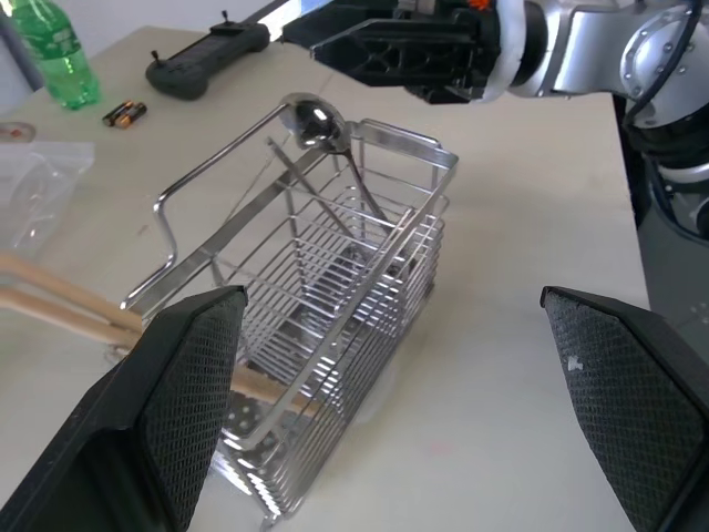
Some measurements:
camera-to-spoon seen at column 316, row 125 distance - 0.27 meters
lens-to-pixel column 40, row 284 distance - 0.16 meters
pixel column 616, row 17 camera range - 0.23 meters
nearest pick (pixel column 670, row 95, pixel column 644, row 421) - Pixel column 644, row 421
